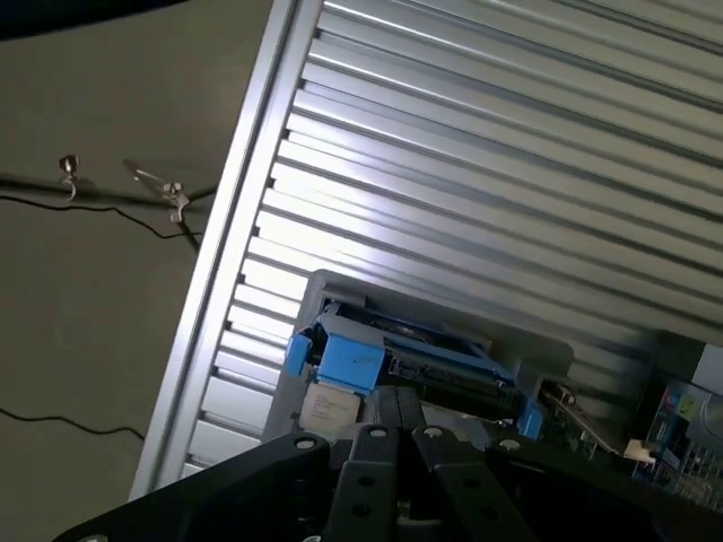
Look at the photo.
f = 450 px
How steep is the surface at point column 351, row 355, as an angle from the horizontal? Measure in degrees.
Roughly 9 deg.

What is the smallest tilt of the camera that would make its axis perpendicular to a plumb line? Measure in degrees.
Roughly 86 deg.

